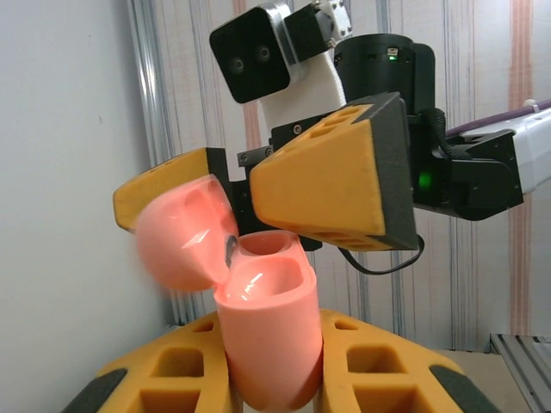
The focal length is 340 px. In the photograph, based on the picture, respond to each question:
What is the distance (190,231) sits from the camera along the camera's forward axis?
0.215 feet

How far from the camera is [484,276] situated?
669mm

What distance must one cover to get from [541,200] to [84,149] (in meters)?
0.914

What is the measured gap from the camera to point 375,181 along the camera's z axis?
94 millimetres

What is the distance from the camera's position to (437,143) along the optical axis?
0.778 feet

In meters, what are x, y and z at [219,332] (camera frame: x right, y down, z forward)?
(-0.012, 0.029, 0.077)

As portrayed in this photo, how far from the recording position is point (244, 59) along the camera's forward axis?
7.15 inches

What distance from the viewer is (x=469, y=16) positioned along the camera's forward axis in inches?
24.07

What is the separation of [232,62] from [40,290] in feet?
2.081

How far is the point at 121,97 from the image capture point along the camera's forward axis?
81.5 cm

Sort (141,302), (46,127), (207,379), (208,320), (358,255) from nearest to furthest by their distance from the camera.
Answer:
(207,379) < (208,320) < (46,127) < (358,255) < (141,302)

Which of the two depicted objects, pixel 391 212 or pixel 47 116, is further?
pixel 47 116

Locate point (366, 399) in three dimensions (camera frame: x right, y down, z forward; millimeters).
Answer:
(16, 34, 57)

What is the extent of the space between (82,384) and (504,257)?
0.896 m

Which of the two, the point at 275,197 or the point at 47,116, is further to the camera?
the point at 47,116

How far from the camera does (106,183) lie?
2.505 ft

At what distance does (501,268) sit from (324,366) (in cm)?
74.9

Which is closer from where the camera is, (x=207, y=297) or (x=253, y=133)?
(x=253, y=133)

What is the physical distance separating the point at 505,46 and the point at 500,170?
52.7 centimetres

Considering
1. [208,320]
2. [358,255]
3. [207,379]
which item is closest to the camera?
[207,379]

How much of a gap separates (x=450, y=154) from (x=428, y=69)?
64mm

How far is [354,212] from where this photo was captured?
94 mm

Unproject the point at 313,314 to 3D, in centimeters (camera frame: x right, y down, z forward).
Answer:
(0.8, 2.2, 6.6)
